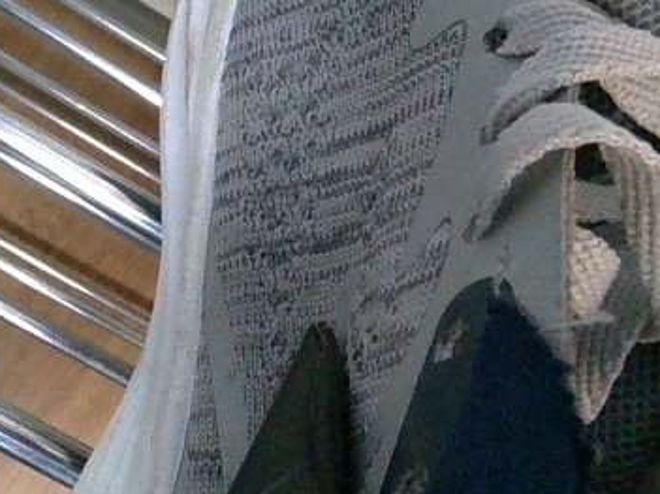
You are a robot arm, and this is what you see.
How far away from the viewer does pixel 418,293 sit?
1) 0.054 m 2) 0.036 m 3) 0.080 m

3)

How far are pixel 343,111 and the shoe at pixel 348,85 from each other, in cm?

0.4 cm.

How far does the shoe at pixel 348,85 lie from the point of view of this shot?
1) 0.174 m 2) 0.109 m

2)

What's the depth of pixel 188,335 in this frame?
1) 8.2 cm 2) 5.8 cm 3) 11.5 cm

3)

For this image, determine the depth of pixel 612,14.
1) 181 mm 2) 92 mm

2)

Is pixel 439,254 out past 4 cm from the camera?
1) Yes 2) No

1)

